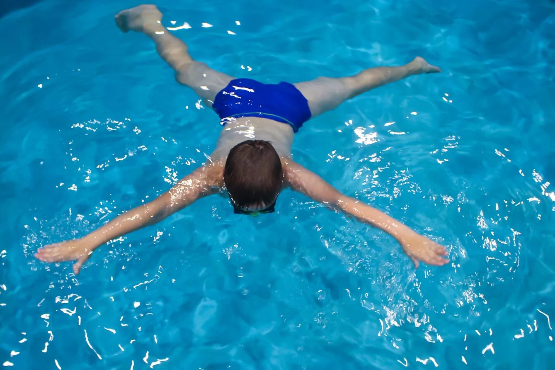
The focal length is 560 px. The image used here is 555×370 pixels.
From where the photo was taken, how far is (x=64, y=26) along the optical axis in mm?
4871

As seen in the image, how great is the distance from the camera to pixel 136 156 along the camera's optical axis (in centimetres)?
402

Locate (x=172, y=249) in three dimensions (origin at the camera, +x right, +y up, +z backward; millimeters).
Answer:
(-683, -423, -3622)

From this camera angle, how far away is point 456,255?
11.7 feet

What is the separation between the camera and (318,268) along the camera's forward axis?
11.6ft

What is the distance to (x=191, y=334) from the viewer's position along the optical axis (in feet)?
11.1

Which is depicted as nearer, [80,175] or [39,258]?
[39,258]

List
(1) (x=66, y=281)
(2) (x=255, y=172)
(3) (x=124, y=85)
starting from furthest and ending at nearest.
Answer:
1. (3) (x=124, y=85)
2. (1) (x=66, y=281)
3. (2) (x=255, y=172)

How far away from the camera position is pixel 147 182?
12.8ft

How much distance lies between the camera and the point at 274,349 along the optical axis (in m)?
3.33

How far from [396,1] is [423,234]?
2.44m

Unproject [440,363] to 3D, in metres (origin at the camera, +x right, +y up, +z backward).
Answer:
(0.97, -1.05, -3.29)

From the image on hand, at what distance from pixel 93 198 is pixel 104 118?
27.9 inches

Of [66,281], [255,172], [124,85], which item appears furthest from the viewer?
[124,85]

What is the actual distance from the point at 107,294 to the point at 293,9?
117 inches

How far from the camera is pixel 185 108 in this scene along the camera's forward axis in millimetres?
4294

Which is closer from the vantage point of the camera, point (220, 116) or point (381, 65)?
point (220, 116)

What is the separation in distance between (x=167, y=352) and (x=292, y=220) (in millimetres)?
1153

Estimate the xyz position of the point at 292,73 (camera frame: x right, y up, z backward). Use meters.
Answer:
(0.12, 0.90, -4.53)

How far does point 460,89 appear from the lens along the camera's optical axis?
448 cm

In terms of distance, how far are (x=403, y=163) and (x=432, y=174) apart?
220mm

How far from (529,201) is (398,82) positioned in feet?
4.47
